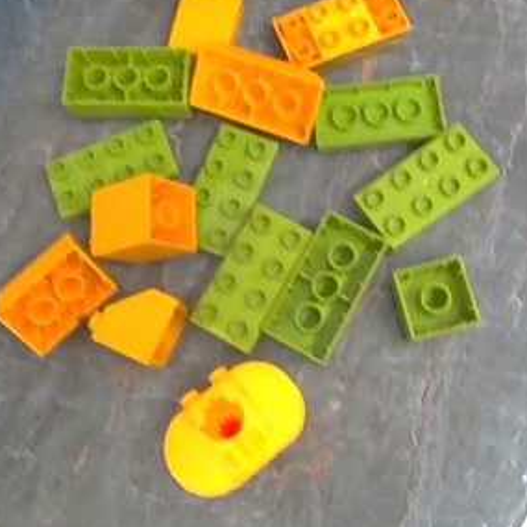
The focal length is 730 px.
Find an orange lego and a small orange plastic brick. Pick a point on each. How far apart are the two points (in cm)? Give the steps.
Orange lego: at (256, 91), depth ~ 36.2 cm
Small orange plastic brick: at (61, 287), depth ~ 34.3 cm
Gap in the image plane ~ 13.2 cm
Depth gap = 36.2 - 34.3 = 1.9 cm
Distance = sqrt(gap in the image plane**2 + depth gap**2) = sqrt(13.2**2 + 1.9**2) = 13.3 cm
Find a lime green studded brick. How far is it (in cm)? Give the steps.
Location: (259, 263)
Opposite edges: (219, 337), (282, 217)
Span in the image = sqrt((282 - 219)**2 + (337 - 217)**2) = 136 px
True span ~ 6.2 cm
Distance from the camera = focal length * true span / span in the image = 730 * 6.2 / 136 = 33.3 cm
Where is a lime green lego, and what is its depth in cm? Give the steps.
Location: (441, 176)
Opposite edges: (372, 224), (480, 147)
Span in the image = sqrt((480 - 372)**2 + (224 - 147)**2) = 133 px
True span ~ 6.4 cm
Distance from the camera = focal length * true span / span in the image = 730 * 6.4 / 133 = 35.1 cm
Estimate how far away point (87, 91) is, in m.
0.383
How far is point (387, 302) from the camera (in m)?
0.347
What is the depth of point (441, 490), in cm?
32.2
